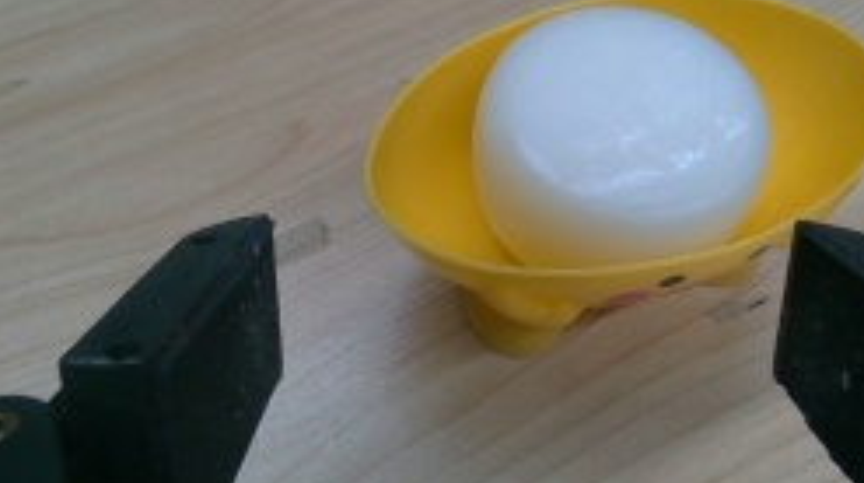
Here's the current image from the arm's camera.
Of the yellow bowl and the white ball, which sits deeper in the scene? Answer in JSON. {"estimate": "yellow bowl"}
How much distance lies between the yellow bowl at pixel 816,75 and the white ball at pixel 620,117, point to point, in mm? Roughly is fine. Answer in JSON. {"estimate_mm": 67}
Planning a pinch grasp: is the white ball narrower than the 30 millimeters finger gap? Answer in JSON. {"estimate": false}
